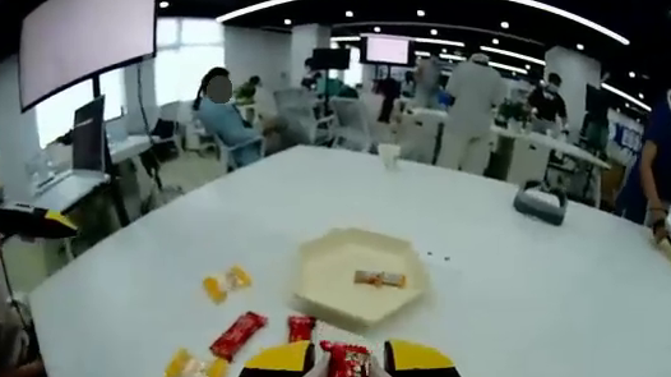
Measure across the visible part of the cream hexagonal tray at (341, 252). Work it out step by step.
True span ≈ 20.4 cm
Edge pixels: (299, 268), (429, 287)
Span in pixels = √((429 - 299)² + (287 - 268)²) = 131 px
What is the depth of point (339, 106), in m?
2.281
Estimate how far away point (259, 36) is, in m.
5.035
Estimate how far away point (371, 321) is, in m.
0.316
